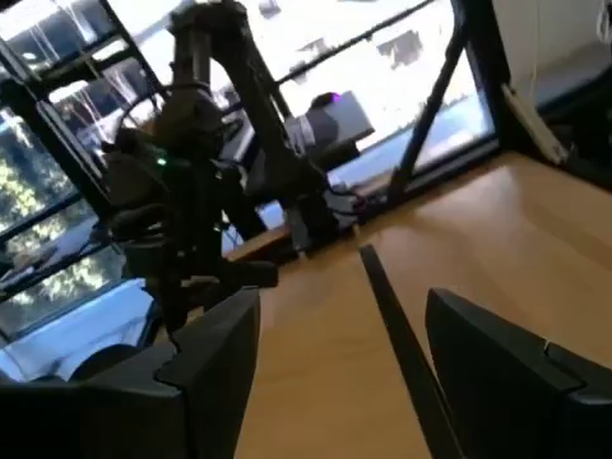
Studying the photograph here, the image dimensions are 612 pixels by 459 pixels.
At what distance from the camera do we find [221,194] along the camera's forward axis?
468 mm

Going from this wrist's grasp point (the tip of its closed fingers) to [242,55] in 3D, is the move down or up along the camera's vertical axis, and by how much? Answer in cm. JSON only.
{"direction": "up", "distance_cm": 28.6}

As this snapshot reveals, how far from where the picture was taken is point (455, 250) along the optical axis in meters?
0.56

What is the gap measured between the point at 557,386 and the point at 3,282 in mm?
2540

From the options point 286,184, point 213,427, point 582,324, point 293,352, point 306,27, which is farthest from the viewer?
point 306,27

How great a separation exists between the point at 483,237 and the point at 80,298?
9.488 feet

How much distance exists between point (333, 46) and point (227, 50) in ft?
6.69

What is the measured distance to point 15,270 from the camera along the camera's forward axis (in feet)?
7.04

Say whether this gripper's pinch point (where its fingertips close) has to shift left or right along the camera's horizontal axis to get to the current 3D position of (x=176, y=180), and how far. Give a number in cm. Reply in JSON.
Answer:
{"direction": "left", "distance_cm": 14.1}

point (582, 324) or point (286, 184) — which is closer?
point (582, 324)

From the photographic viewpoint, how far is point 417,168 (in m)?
0.76

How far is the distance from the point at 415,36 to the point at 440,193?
84.94 inches

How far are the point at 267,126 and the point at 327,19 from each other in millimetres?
2041

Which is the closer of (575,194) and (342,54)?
(575,194)

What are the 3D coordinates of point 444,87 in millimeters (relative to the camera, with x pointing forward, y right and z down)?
(634, 213, -219)

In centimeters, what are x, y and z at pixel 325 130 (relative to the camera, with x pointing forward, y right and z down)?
(103.5, 5.0, -24.7)

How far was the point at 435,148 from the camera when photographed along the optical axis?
0.78 meters

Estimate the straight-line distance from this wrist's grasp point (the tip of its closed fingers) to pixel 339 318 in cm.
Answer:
45.6

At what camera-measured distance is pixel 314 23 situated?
2412mm

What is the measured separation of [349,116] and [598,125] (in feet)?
1.79

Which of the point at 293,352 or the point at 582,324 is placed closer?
the point at 582,324

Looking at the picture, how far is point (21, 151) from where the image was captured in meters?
2.40

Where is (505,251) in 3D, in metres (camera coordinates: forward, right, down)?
(0.508, 0.248, 0.028)

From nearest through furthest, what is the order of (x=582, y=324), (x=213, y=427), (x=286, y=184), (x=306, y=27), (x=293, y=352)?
1. (x=213, y=427)
2. (x=582, y=324)
3. (x=293, y=352)
4. (x=286, y=184)
5. (x=306, y=27)

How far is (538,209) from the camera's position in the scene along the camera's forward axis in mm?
547

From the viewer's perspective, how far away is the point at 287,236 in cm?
80.4

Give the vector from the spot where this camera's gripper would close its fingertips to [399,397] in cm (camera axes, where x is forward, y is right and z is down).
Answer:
(29.6, 8.2, 14.6)
